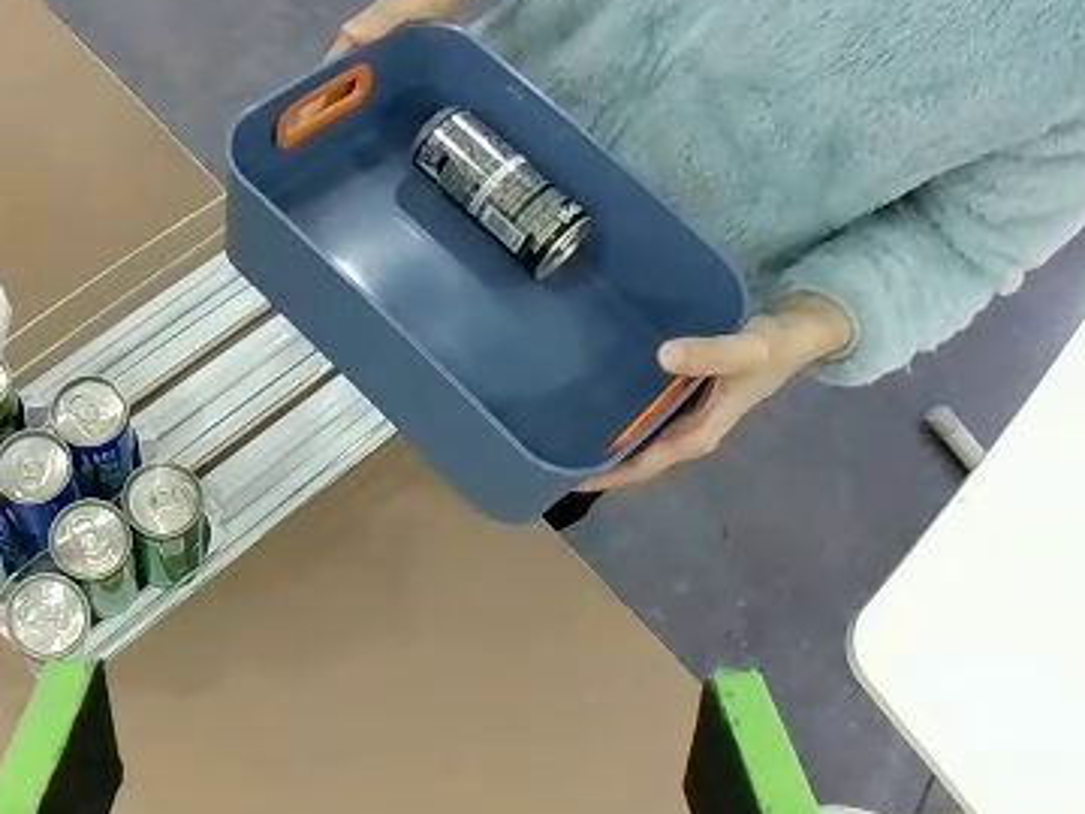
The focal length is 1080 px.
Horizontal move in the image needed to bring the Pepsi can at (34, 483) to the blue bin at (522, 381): right.
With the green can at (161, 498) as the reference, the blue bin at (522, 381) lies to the right in the picture.
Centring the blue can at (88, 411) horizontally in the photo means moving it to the right.
